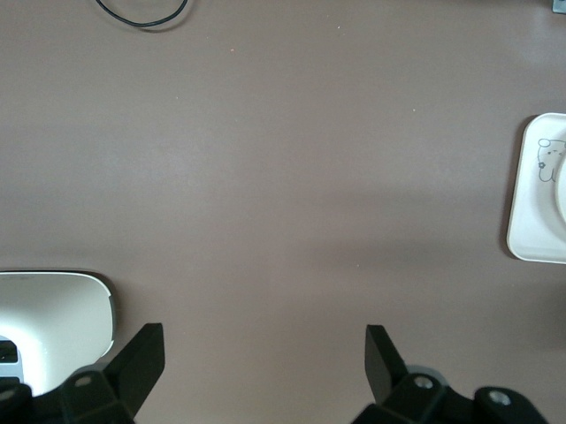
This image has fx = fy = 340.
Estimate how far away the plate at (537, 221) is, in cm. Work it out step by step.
Real size ≈ 21.5 cm
Edges: (536, 117), (536, 261)
Apparent size = 261 − 117 = 144 px
Distance = focal length × real size ÷ apparent size = 340 × 21.5 ÷ 144 = 50.8 cm
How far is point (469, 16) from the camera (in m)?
0.487
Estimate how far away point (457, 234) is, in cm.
52.1
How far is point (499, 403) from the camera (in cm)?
9.3
